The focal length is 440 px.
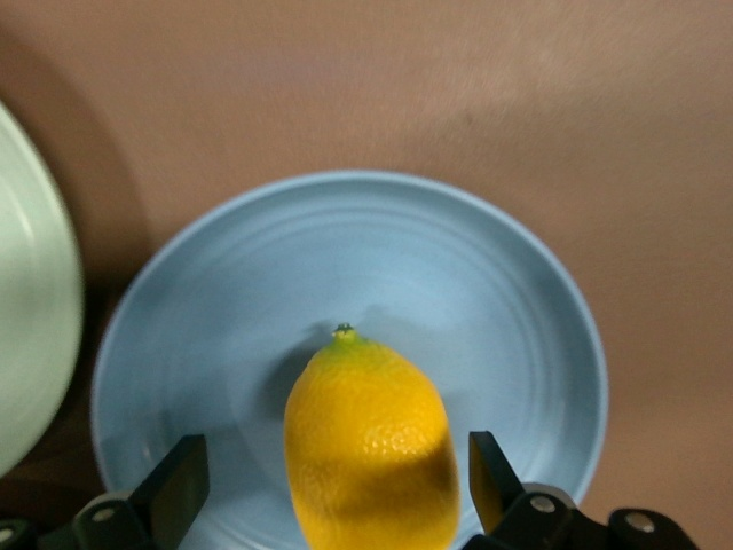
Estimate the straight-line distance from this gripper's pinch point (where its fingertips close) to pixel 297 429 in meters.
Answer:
0.026

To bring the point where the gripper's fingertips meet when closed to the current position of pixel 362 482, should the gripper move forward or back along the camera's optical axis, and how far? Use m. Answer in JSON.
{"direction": "back", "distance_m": 0.035}

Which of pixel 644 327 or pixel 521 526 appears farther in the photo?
pixel 644 327

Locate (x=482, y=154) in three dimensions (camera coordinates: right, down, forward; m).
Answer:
(0.045, -0.049, 0.176)

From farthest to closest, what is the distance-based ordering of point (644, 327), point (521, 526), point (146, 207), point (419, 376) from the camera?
1. point (644, 327)
2. point (146, 207)
3. point (419, 376)
4. point (521, 526)

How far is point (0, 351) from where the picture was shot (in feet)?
0.526

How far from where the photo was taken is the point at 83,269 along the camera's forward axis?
0.176 metres

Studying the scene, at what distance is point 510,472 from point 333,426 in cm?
5.2

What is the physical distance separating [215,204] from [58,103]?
66mm

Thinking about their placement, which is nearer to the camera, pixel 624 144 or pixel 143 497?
pixel 143 497

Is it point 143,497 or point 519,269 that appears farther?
point 519,269

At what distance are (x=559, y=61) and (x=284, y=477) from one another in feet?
0.668

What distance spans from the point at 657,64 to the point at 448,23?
85mm

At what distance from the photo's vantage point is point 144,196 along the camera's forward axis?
172 mm

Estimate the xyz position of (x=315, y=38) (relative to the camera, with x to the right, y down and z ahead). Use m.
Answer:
(-0.020, -0.088, 0.163)

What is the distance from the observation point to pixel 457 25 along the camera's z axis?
165 mm

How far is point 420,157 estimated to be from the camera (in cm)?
17.5

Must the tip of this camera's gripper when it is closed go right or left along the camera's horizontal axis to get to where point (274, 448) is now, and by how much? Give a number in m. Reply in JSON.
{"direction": "left", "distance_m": 0.029}

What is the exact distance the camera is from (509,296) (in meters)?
0.174

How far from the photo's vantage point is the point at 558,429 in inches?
7.21

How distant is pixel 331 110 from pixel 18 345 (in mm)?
144

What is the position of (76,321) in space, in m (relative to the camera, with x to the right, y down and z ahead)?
(-0.104, 0.016, 0.156)

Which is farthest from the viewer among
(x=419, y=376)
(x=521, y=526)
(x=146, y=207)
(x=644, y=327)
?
(x=644, y=327)

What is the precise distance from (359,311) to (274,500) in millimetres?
92

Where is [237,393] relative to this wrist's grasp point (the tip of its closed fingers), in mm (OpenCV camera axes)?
(-43, -12, 16)

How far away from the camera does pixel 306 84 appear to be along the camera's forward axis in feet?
0.546

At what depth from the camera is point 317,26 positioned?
0.533ft
